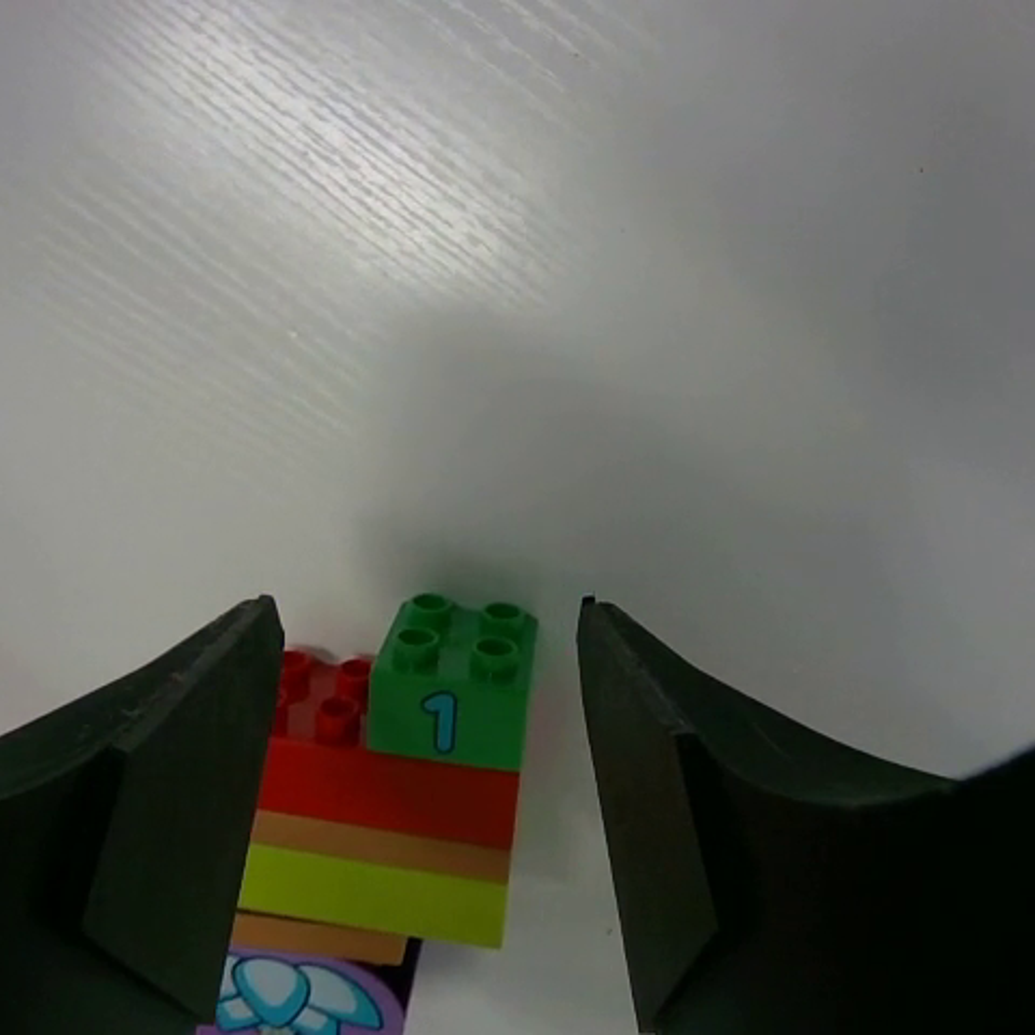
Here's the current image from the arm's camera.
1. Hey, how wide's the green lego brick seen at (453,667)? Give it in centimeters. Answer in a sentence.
For the green lego brick seen at (453,667), the width is 3 cm.
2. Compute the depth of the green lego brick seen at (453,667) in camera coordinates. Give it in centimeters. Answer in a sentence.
The green lego brick seen at (453,667) is at a depth of 17 cm.
